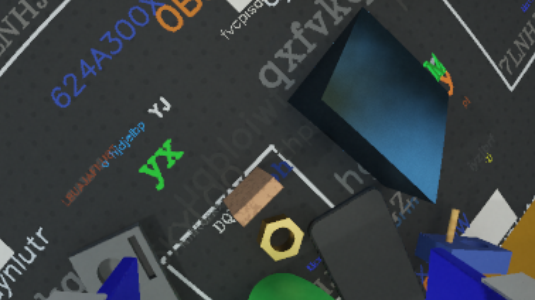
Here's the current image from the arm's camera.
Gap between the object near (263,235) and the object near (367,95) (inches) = 2.9
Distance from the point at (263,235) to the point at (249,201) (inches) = 2.3
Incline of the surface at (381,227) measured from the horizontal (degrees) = 0
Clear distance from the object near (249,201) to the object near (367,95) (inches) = 2.2
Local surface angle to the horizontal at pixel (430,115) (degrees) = 38
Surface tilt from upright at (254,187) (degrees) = 1
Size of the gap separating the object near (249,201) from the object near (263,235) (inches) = 1.0
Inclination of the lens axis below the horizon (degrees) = 77
